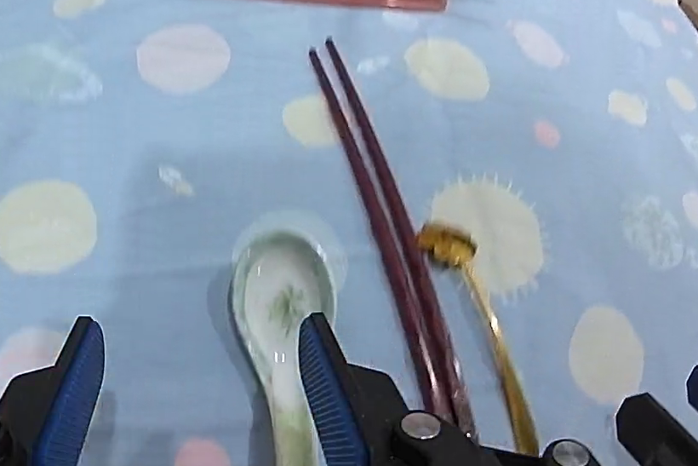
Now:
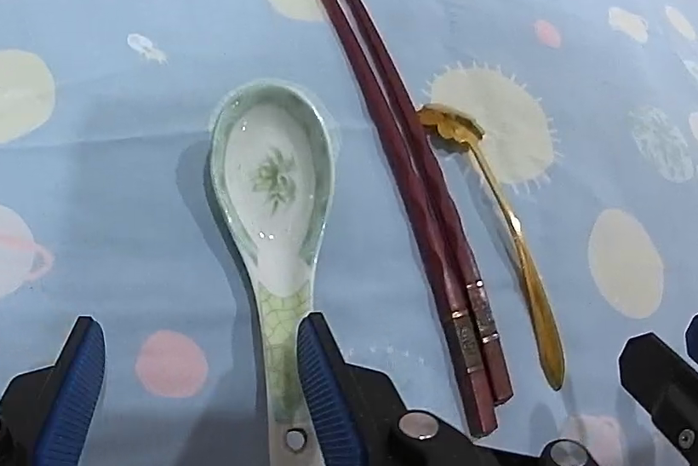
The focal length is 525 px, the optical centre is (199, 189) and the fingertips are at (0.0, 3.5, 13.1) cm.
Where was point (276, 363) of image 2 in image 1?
[285, 465]
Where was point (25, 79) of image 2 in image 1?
[69, 211]
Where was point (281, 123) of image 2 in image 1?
[292, 262]
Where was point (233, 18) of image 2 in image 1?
[253, 146]
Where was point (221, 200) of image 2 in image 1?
[241, 329]
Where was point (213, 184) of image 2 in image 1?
[234, 315]
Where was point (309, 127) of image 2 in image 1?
[316, 266]
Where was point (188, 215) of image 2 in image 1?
[216, 339]
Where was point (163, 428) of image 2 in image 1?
out of view
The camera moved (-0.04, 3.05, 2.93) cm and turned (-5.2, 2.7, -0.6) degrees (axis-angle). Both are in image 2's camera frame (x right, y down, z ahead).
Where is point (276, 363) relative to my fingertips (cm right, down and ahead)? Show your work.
Match in image 1: (285, 465)
Lens distortion: too large to triangulate
Depth ≈ 13.6 cm
Right of the camera ≈ 2.1 cm
Down from the camera ≈ 4.7 cm
From the fingertips = (right, down, depth) - fingertips = (2.1, 4.7, 13.6) - (0.0, 3.5, 13.1) = (2.1, 1.2, 0.5) cm
Is that point where the fingertips would close? maybe
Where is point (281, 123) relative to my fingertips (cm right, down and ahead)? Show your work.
Match in image 1: (292, 262)
Lens distortion: small
Corrected for the turn = (292, 262) rotated by (5.2, -2.7, 0.6) degrees = (265, 214)
Disparity in y = 214 - 123 = 91 px
Pixels from centre = 214 - 189 = 25 px
Depth = (focal length · move down - pixels from centre · move ahead) / disparity = (525 · 3.05 - 25 · 2.93) / 91 = (1601.25 - 73.25) / 91 = 1528 / 91 = 16.8 cm
Right of the camera = (x - centre x) · depth / focal length = (281 - 199) · 16.8 / 525 = 2.6 cm
Down from the camera = (y - centre y) · depth / focal length = (123 - 189) · 16.8 / 525 = -2.1 cm
From the fingertips = (right, down, depth) - fingertips = (2.6, -2.1, 16.8) - (0.0, 3.5, 13.1) = (2.6, -5.6, 3.7) cm
Is that point where the fingertips would close? no
